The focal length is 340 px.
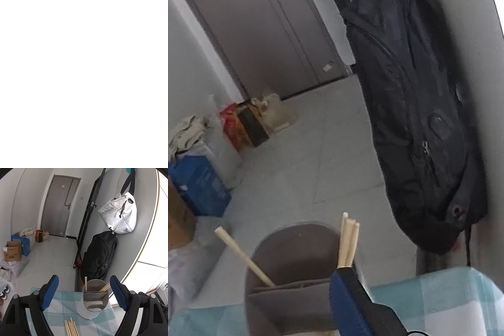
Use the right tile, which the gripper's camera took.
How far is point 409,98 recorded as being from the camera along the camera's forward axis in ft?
1.371

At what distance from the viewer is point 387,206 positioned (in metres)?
1.176

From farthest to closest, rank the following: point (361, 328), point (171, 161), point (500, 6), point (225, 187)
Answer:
1. point (225, 187)
2. point (171, 161)
3. point (500, 6)
4. point (361, 328)

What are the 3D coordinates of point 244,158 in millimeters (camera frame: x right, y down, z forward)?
(-538, -58, 1950)

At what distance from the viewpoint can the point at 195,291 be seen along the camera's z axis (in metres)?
1.092

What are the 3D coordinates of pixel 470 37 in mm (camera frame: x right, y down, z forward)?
(158, -141, 339)

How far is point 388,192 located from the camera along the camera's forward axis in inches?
22.50

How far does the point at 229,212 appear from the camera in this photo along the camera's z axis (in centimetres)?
151.8

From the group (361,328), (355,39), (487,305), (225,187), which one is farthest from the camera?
(225,187)

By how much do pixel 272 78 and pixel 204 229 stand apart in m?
1.615

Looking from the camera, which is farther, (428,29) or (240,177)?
(240,177)

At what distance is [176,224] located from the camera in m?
1.139

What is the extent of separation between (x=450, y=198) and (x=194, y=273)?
97.4 centimetres

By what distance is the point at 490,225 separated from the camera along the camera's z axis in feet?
1.760

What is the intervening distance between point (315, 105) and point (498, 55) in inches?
79.06

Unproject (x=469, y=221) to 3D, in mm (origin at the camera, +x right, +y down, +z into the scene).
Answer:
(238, 88, 554)

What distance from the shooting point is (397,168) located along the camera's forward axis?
0.502 meters

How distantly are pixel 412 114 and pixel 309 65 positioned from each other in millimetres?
2213

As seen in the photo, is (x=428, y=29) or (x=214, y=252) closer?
(x=428, y=29)

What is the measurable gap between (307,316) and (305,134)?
166.6 centimetres

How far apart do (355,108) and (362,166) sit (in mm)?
611

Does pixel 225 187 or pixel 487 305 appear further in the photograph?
pixel 225 187

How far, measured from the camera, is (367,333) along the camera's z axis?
8.7cm
